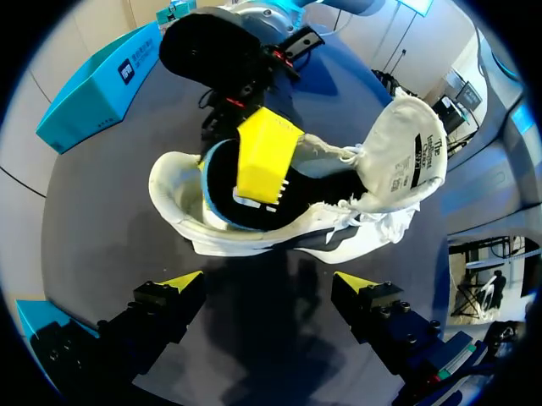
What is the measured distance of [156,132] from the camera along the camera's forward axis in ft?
0.79

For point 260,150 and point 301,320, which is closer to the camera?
point 260,150

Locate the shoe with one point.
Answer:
(253, 227)

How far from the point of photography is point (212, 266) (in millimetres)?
192

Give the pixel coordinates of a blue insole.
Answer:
(215,188)

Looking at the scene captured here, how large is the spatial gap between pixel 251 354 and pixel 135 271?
0.18 meters

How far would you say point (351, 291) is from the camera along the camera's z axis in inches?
3.33

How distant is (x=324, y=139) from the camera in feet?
0.83

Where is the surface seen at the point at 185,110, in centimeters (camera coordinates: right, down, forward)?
(-14.6, -16.9, 25.5)

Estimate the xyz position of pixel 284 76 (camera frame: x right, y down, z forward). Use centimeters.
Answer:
(1.1, -9.4, 10.4)

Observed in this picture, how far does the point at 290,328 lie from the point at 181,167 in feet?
0.67

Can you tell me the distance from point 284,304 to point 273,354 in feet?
0.24

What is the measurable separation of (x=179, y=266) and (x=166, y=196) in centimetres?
12.4

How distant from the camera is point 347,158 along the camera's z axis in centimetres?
12.2

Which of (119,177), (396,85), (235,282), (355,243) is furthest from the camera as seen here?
(396,85)

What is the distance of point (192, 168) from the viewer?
12.3 cm

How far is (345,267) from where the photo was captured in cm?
20.2

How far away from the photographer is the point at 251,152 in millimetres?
77
